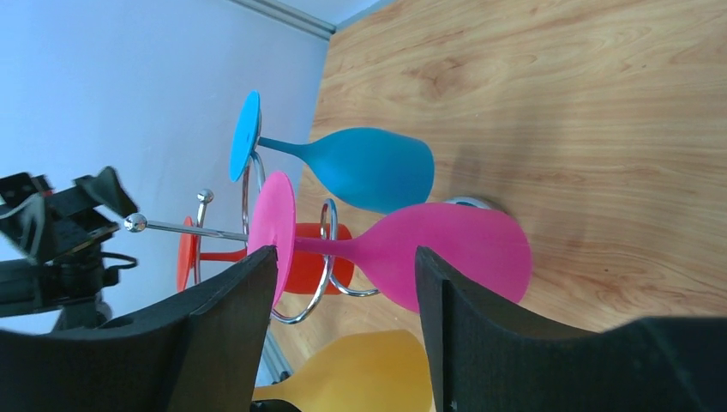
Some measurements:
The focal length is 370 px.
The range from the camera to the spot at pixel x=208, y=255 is 35.4 centimetres.
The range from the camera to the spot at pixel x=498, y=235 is 23.8 centimetres.
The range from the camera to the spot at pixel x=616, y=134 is 28.0 centimetres.
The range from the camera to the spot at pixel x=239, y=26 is 79.4 centimetres.
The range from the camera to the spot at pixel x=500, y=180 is 36.9 centimetres.
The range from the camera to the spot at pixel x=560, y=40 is 33.3 centimetres.
